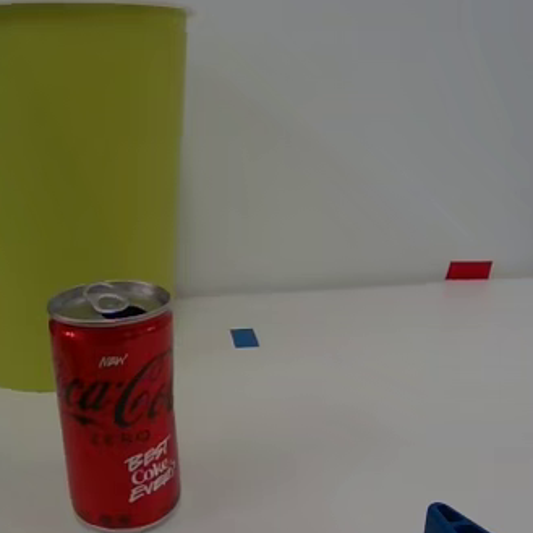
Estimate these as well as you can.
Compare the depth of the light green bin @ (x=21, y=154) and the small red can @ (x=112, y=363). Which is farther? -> The light green bin.
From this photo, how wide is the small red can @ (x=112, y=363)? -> 1.9 inches.
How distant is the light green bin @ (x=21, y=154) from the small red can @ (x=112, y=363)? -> 6.5 inches.
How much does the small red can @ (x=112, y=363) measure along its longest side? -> 4.4 inches.
